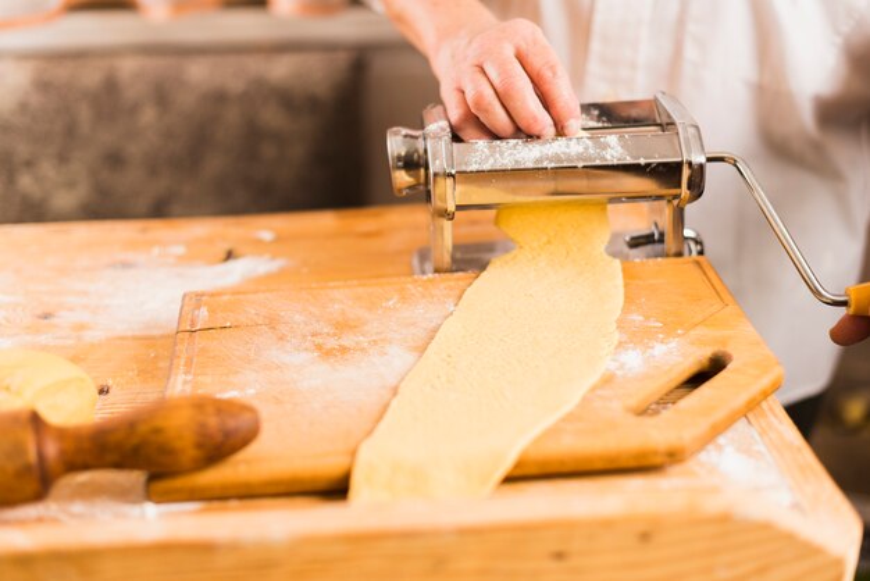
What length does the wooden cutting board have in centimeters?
38.5 centimeters
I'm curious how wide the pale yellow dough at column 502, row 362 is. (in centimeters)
9.5 centimeters
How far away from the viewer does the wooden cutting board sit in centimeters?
92.0 centimeters
